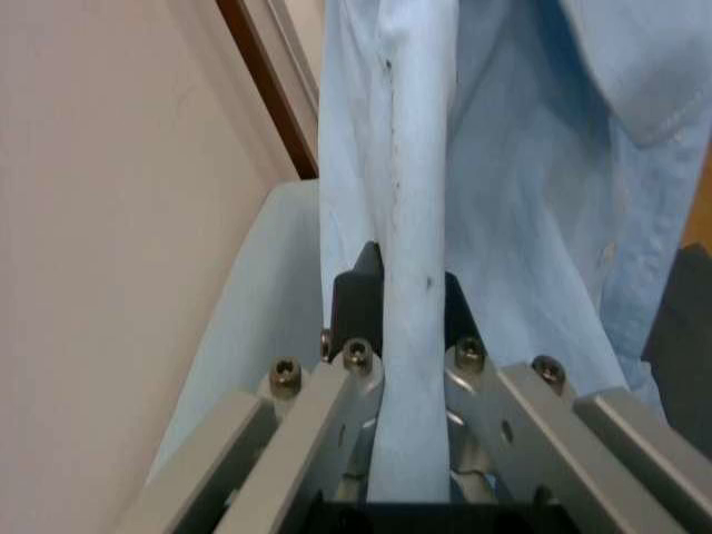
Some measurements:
<question>What is the depth value of the spot at (x=359, y=300)?
a. 115mm
b. 71mm
c. 305mm
d. 187mm</question>
<answer>a</answer>
